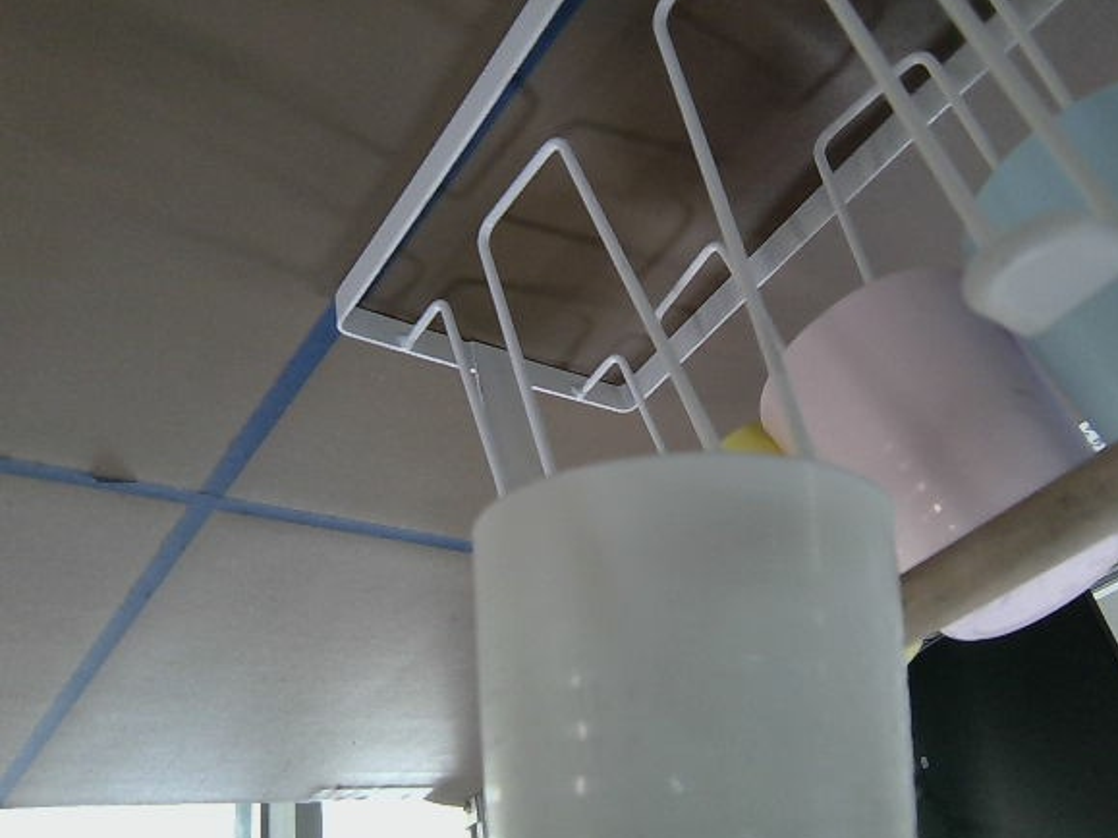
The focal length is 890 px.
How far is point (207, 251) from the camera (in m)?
0.281
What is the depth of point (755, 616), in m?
0.108
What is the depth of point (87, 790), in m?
0.613
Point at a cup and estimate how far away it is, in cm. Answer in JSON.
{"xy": [698, 717], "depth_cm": 10.5}
